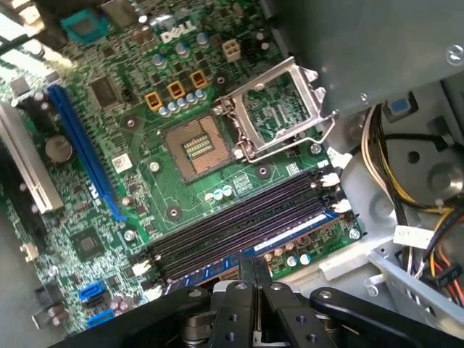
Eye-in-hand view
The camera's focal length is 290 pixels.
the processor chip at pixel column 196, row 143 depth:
21.5 centimeters.
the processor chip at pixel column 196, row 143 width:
3.8 centimeters.
